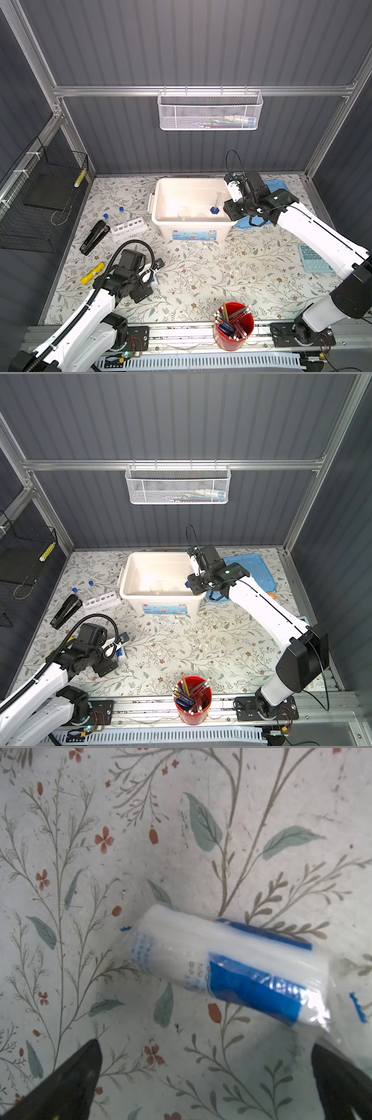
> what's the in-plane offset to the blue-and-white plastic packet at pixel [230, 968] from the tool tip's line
1.1 cm to the right, 3.5 cm up
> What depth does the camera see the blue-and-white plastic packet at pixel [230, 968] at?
approx. 8.6 cm
